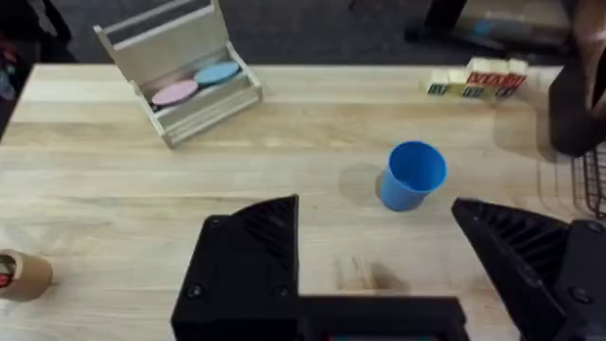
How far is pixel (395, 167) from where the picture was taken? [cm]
Its depth is about 52.1 cm.
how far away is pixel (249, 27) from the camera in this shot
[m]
1.876 m, roughly.
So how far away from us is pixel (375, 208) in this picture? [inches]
20.9 in or so.
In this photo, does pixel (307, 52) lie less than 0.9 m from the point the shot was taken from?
No.
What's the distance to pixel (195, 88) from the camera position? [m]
About 0.627 m.
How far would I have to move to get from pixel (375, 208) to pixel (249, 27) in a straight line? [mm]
~1637 mm
